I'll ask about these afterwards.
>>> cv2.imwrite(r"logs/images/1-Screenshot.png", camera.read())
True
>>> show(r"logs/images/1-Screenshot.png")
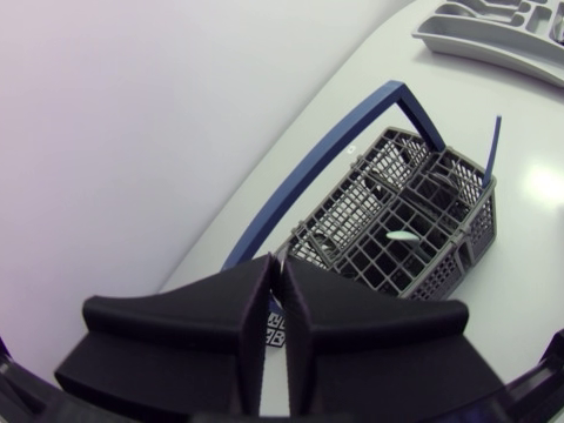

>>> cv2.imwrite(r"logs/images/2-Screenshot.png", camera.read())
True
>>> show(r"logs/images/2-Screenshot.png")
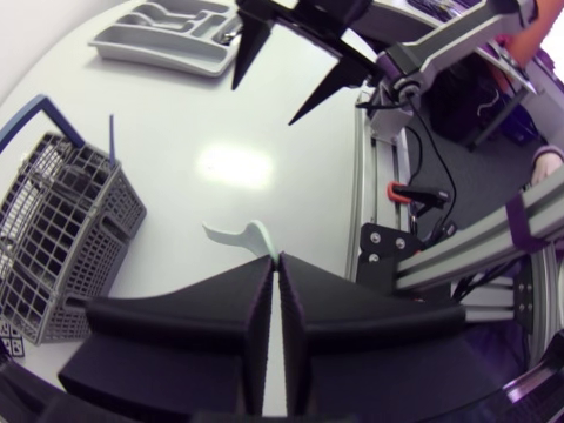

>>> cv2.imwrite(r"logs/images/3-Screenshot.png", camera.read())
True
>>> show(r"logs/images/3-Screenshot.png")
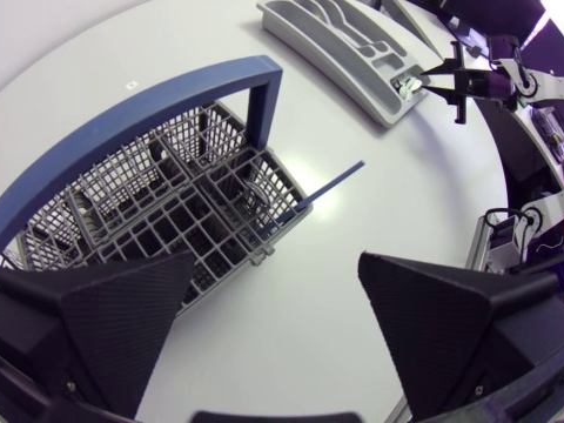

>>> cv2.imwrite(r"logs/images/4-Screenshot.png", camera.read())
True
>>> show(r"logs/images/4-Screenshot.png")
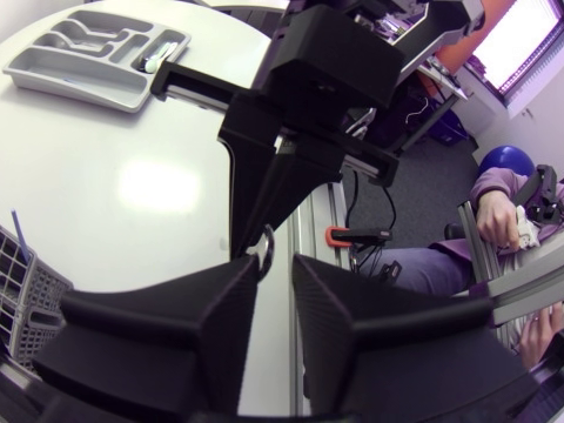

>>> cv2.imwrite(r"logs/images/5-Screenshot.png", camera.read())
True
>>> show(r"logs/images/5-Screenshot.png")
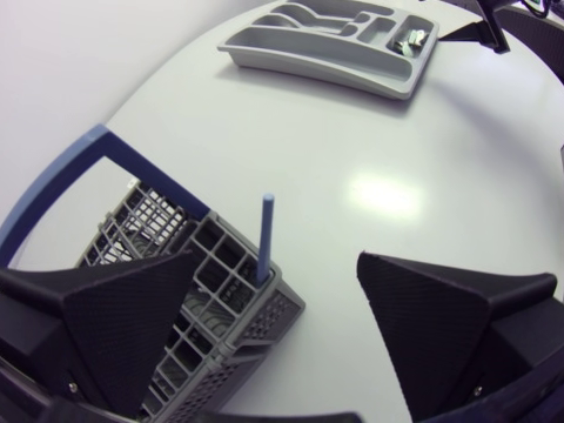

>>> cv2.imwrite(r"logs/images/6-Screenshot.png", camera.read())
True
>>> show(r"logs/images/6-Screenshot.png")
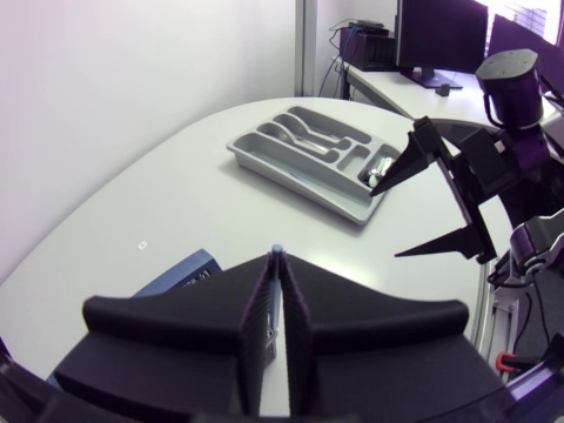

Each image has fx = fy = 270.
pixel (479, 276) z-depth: 0.41 m
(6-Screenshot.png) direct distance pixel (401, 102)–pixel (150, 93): 0.90 m
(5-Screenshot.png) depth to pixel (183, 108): 0.44 m
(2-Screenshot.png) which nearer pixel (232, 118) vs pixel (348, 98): pixel (232, 118)
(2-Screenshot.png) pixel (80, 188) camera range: 0.22 m
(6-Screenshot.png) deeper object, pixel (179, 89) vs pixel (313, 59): pixel (313, 59)
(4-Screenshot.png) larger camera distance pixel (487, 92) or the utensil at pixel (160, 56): pixel (487, 92)
